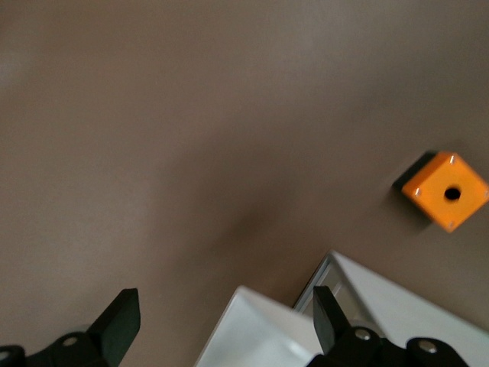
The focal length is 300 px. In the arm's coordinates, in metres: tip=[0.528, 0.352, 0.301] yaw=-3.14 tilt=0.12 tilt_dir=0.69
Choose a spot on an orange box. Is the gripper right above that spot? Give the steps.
Orange box: pixel (440, 183)
Spot straight below the gripper: (255, 185)
Gap right in the picture ≈ 0.245 m
Gap up in the picture ≈ 0.016 m
Picture right, in the arm's axes = (cos(yaw), sin(yaw)) = (cos(-3.14), sin(-3.14)) = (-1.000, -0.002)
Picture up, in the arm's axes = (-sin(yaw), cos(yaw)) = (0.002, -1.000)
Move = gap right · picture right + gap up · picture up = 0.245 · (-1.000, -0.002) + 0.016 · (0.002, -1.000) = (-0.245, -0.016) m
Goal = tip + move = (0.528, 0.352) + (-0.245, -0.016) = (0.283, 0.336) m
Length of the move = √((-0.245)² + (-0.016)²) = 0.246 m
Lined up (within 0.02 m)? 0.246 ≥ 0.02, so no
